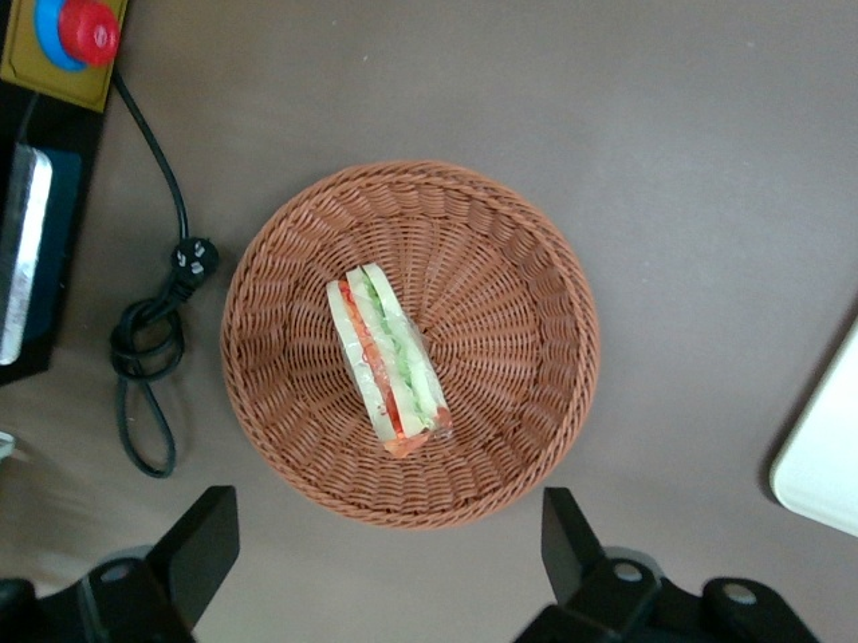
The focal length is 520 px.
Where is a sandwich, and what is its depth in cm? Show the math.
Location: (397, 382)
Edge pixels: (352, 373), (422, 345)
Size in pixels = √((422 − 352)² + (373 − 345)²) = 75 px
Actual size ≈ 5.3 cm
Distance from the camera = focal length × actual size ÷ size in pixels = 520 × 5.3 ÷ 75 = 36.7 cm
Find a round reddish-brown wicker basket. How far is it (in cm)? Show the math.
Location: (487, 277)
Edge pixels: (221, 345), (598, 345)
Size in pixels = 598 − 221 = 377 px
Actual size ≈ 29.1 cm
Distance from the camera = focal length × actual size ÷ size in pixels = 520 × 29.1 ÷ 377 = 40.1 cm
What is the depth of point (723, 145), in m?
0.416
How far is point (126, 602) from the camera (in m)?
0.096
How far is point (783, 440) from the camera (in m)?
0.463
